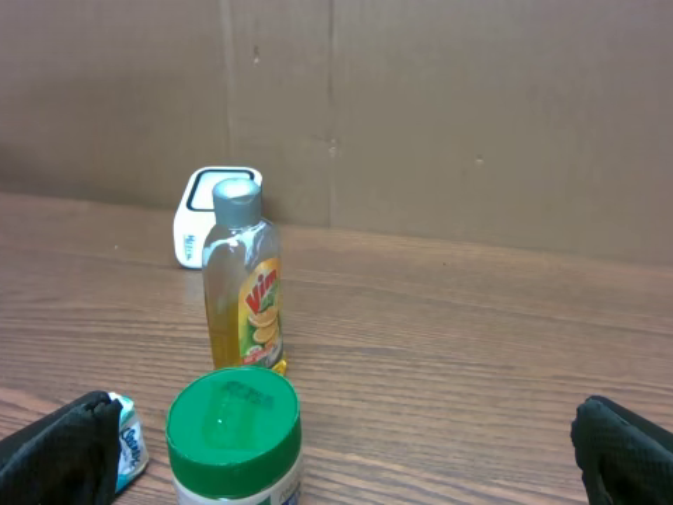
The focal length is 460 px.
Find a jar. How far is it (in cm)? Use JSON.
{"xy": [232, 428], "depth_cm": 21.2}
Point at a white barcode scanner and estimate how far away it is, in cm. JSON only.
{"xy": [195, 216], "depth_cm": 51.2}
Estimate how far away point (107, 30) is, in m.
0.608
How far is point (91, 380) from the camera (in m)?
0.360
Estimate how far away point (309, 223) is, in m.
0.665
